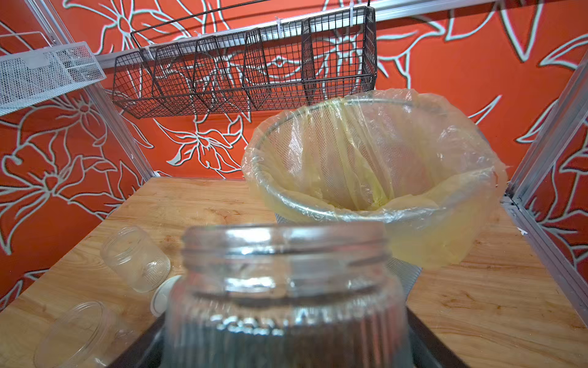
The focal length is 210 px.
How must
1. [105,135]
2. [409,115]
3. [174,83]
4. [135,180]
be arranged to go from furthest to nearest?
[135,180]
[105,135]
[174,83]
[409,115]

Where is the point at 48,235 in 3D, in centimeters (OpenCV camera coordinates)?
(-70.3, 13.7, 56.9)

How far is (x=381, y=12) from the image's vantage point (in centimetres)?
38.1

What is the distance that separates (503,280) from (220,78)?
73.0 centimetres

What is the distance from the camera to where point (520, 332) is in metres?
0.328

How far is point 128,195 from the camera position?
0.783 m

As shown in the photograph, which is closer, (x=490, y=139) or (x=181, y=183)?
(x=490, y=139)

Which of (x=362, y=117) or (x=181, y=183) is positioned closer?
(x=362, y=117)

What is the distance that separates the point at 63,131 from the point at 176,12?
48.6 centimetres

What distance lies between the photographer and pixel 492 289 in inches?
14.73

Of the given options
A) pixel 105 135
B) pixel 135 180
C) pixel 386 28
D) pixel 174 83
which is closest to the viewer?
pixel 386 28

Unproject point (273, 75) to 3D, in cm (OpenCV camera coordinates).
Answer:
(-5.3, -25.4, 51.0)

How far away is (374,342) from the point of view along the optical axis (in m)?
0.057

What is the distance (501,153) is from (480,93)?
16.6cm

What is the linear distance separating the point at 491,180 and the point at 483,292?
0.336 metres

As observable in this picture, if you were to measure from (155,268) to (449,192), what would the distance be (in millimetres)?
552

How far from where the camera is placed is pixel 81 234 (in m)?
0.641

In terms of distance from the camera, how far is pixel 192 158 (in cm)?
75.0

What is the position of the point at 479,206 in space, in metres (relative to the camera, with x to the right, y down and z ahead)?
(0.146, 0.016, 0.166)

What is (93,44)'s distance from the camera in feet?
1.851

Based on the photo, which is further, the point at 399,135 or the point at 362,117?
the point at 362,117

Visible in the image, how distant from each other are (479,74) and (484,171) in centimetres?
40.7

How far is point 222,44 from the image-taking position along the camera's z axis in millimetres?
462
